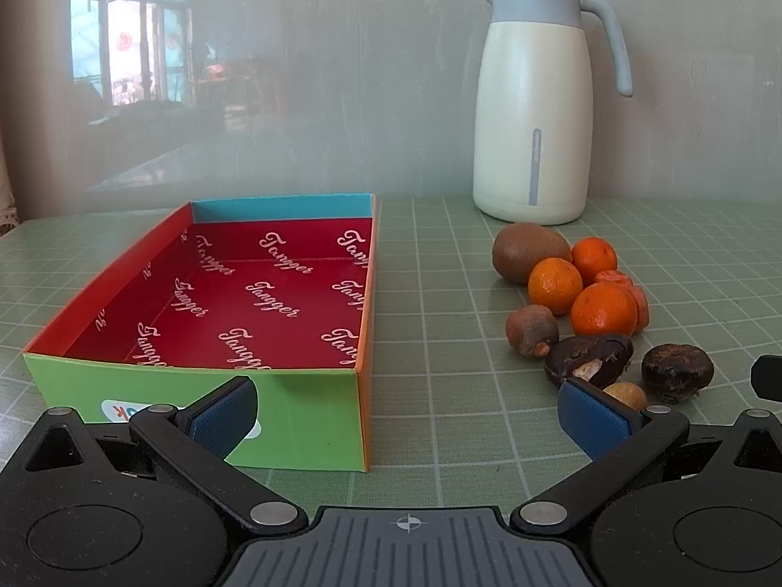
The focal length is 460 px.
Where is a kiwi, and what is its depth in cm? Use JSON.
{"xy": [520, 246], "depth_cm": 32.5}
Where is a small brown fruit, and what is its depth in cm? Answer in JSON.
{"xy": [530, 329], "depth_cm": 24.9}
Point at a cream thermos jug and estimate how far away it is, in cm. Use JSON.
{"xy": [533, 121], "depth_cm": 41.9}
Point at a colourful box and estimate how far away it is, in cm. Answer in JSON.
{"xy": [260, 287], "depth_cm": 33.9}
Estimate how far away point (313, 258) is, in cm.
38.5
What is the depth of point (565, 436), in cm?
20.2
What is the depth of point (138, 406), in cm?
16.3
